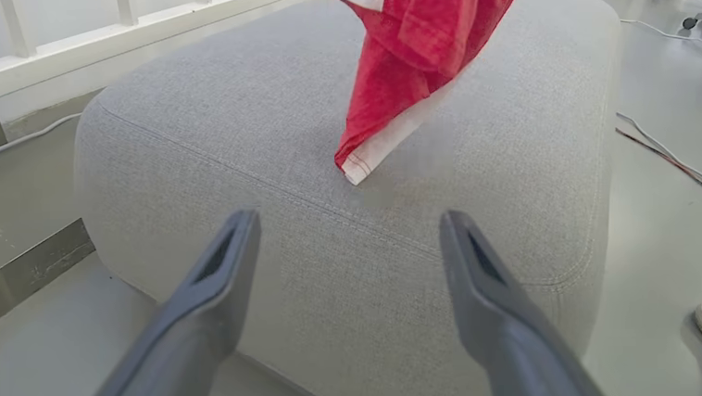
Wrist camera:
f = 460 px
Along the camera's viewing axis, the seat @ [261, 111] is 43 centimetres out.
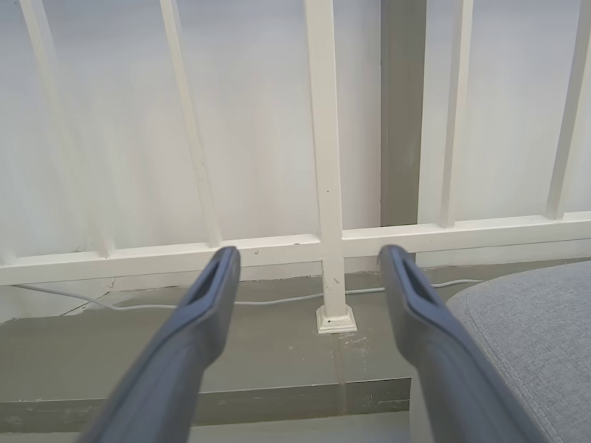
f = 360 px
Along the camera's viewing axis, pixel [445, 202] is 61 centimetres out.
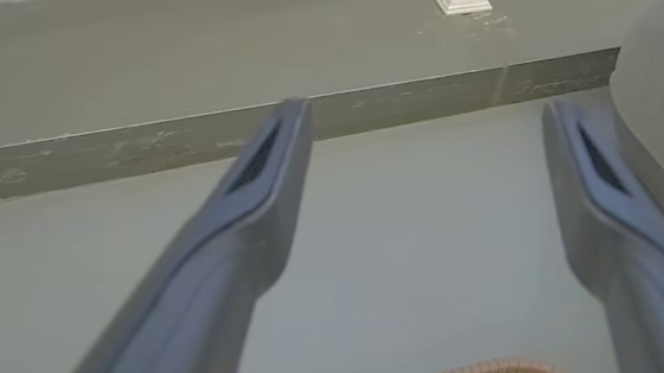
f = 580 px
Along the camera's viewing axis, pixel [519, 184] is 68 centimetres out.
